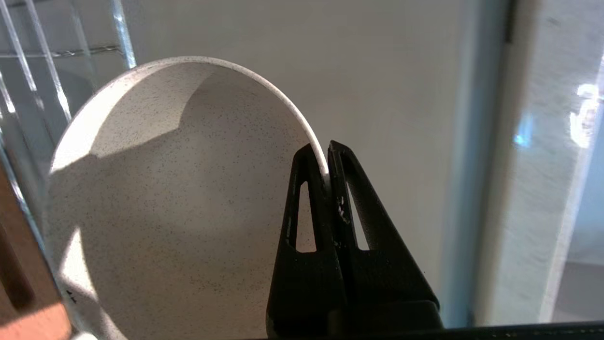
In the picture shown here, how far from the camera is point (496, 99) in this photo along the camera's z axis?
0.23m

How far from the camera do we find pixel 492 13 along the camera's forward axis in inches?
8.33

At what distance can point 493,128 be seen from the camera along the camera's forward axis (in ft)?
0.77

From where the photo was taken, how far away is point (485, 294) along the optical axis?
0.27 m

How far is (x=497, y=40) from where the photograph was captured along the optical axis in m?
0.22

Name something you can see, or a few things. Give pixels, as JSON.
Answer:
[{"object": "small cream-white bowl", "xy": [174, 198]}]

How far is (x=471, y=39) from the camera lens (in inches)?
8.64

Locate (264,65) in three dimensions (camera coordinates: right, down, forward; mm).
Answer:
(-31, -85, 256)

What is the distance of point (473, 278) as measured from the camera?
0.28m

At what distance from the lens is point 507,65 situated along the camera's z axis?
0.698ft
